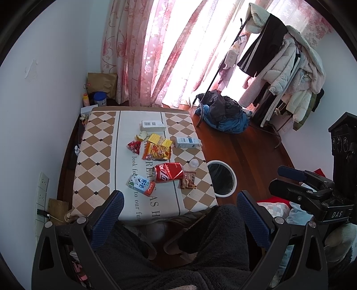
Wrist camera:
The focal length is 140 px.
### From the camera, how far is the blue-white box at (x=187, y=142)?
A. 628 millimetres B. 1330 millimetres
A

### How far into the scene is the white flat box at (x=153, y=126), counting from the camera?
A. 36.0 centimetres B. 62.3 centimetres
B

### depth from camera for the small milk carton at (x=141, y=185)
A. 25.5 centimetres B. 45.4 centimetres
B

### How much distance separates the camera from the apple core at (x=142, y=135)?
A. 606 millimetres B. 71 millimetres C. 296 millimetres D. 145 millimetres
A

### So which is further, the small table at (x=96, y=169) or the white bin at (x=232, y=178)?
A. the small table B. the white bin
B

